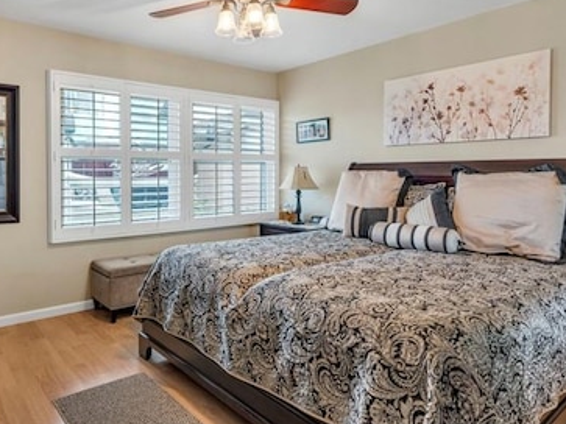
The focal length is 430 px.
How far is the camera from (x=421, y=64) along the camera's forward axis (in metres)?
3.77

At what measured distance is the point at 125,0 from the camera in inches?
106

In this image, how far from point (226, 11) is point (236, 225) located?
9.25 feet

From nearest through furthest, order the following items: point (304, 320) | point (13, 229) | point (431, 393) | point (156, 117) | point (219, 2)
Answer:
1. point (431, 393)
2. point (304, 320)
3. point (219, 2)
4. point (13, 229)
5. point (156, 117)

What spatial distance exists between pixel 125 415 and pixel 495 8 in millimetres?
3578

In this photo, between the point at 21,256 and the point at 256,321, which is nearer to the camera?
the point at 256,321

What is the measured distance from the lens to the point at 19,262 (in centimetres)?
312

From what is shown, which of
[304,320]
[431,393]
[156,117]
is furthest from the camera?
[156,117]

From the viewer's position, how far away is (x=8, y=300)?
3.09 metres

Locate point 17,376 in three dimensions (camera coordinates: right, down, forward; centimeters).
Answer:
(-156, 97, 242)

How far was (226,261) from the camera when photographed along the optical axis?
238 cm

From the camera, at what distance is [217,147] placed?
4435 mm

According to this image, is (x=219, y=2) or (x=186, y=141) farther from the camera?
(x=186, y=141)

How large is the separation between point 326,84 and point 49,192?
2871 mm

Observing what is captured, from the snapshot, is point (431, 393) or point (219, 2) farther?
point (219, 2)

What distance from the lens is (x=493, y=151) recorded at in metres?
3.49

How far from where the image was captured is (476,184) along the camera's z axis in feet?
9.91

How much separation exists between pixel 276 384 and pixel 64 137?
8.45 feet

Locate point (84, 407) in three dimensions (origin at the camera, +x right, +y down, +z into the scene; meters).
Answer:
(-1.03, 1.01, 2.19)

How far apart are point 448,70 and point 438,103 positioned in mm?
258

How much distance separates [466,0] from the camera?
3135mm

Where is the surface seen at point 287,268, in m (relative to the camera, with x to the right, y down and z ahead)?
(0.01, 0.29, 2.34)

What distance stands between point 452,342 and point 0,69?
331 centimetres
